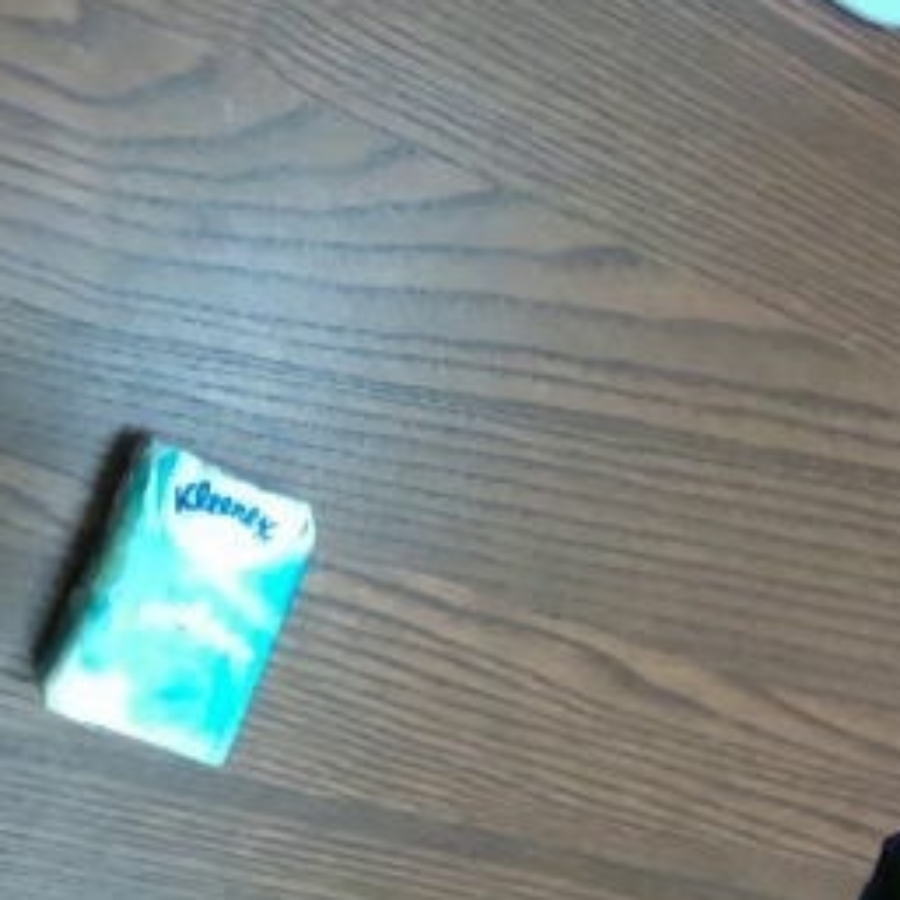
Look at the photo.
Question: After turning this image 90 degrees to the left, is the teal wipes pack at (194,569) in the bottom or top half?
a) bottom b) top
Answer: a) bottom

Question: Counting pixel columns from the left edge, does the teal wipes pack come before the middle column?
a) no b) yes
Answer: b) yes

